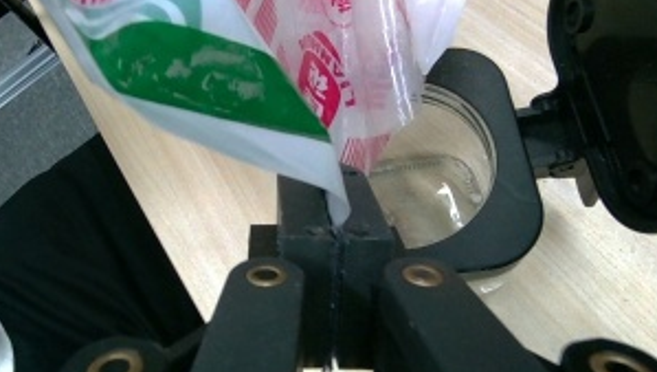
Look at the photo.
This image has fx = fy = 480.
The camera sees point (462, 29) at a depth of 10.2 in.
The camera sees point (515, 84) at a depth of 9.6 in.
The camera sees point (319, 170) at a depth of 3.4 in.
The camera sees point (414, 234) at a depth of 8.9 in.
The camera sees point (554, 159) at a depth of 5.7 in.
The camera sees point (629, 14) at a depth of 4.6 in.
